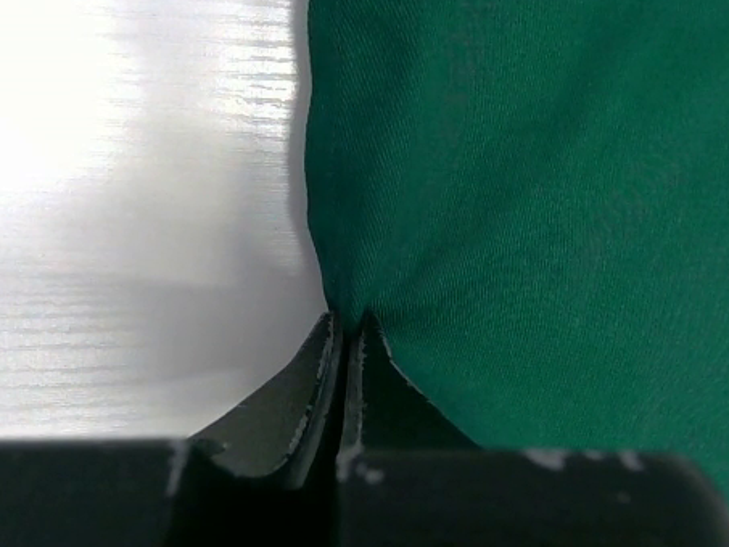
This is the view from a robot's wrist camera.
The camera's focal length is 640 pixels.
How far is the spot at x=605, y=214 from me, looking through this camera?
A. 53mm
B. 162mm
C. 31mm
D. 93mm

B. 162mm

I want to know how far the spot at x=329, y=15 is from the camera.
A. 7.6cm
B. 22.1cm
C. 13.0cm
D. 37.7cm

C. 13.0cm

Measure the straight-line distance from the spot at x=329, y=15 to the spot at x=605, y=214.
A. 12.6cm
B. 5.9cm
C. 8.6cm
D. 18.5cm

C. 8.6cm

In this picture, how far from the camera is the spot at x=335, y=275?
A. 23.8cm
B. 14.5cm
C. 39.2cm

B. 14.5cm

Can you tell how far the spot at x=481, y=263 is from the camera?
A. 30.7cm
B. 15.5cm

B. 15.5cm

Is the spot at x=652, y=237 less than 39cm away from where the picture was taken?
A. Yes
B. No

A. Yes

